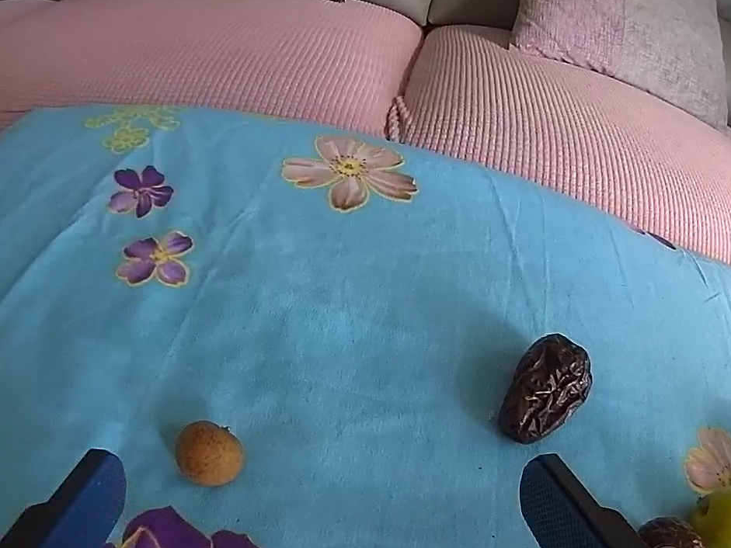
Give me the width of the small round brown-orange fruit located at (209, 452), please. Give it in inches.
~1.0 inches.
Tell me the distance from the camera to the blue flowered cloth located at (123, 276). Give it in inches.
~9.1 inches.
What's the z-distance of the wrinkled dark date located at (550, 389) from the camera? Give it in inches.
~7.6 inches.
